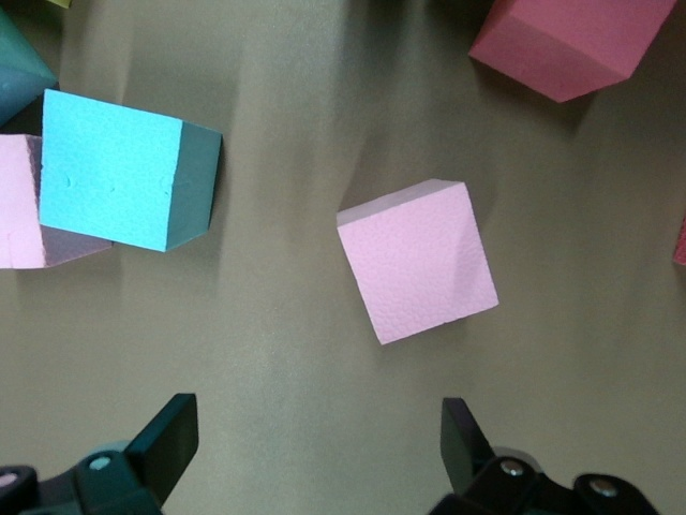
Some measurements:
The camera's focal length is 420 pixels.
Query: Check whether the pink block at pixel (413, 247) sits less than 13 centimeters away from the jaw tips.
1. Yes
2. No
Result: 1.
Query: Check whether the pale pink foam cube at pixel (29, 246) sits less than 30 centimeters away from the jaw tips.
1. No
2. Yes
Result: 2.
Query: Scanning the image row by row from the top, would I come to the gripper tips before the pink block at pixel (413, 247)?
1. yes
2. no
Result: 2.
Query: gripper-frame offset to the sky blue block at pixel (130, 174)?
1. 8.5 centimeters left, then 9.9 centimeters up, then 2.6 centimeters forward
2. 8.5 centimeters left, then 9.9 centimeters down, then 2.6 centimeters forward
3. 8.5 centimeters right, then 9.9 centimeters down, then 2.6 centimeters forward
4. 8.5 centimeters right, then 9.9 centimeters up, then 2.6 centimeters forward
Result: 1.
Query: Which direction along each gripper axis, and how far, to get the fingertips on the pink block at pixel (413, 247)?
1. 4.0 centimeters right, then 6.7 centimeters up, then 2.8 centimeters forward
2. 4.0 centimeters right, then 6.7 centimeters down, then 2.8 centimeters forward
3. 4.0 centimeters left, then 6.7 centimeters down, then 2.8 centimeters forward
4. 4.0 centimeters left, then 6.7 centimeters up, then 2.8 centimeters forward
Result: 1.
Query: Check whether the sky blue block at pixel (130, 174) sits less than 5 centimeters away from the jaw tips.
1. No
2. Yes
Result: 1.
